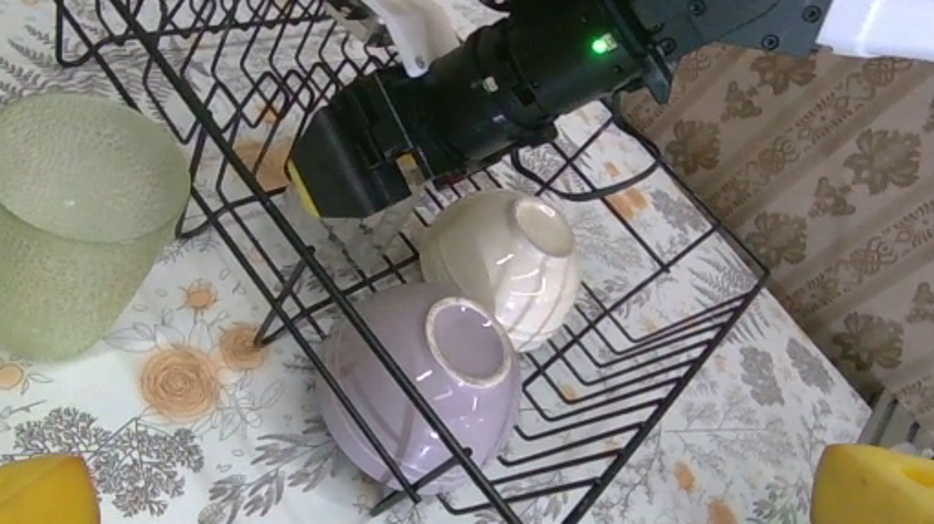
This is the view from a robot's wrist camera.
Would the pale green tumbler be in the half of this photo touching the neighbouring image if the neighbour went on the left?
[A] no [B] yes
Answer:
[B] yes
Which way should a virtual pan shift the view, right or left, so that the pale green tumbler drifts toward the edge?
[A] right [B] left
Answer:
[A] right
